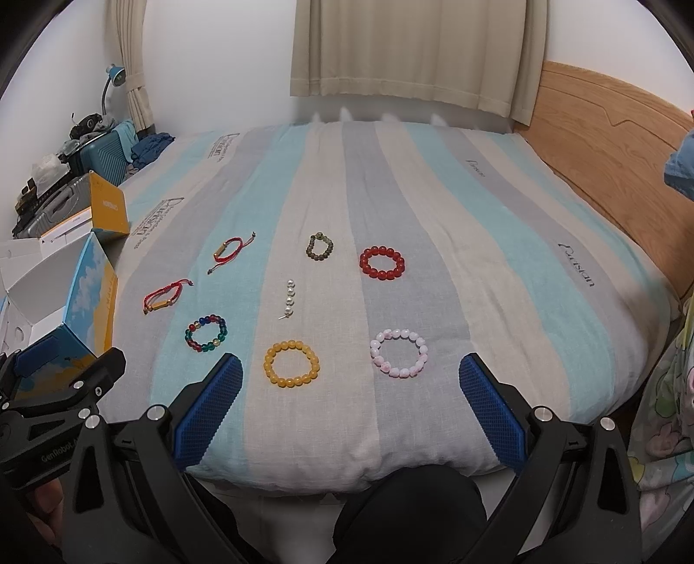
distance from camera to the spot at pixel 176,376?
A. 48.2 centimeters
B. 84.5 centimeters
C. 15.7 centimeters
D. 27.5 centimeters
D
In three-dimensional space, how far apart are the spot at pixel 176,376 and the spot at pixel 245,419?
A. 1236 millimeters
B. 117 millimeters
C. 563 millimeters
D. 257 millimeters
B
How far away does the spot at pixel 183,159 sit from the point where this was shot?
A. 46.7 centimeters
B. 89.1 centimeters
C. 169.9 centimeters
B
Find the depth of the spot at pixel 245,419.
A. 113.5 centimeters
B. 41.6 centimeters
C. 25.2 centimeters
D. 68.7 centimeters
C
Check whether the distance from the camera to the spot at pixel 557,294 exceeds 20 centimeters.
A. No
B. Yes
B
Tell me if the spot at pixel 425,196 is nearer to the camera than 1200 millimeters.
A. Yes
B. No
A
